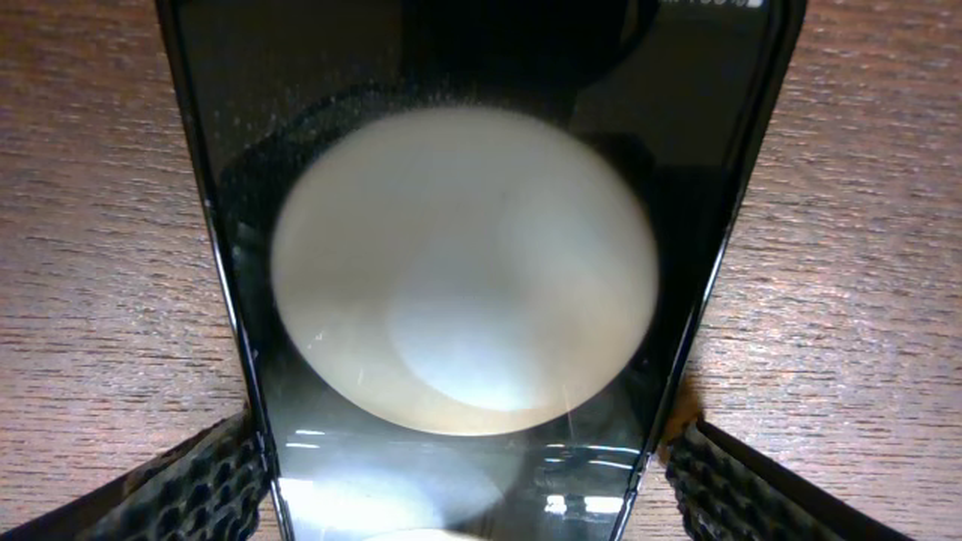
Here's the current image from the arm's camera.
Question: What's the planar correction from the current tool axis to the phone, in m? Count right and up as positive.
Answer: [0.024, 0.067]

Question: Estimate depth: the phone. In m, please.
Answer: 0.065

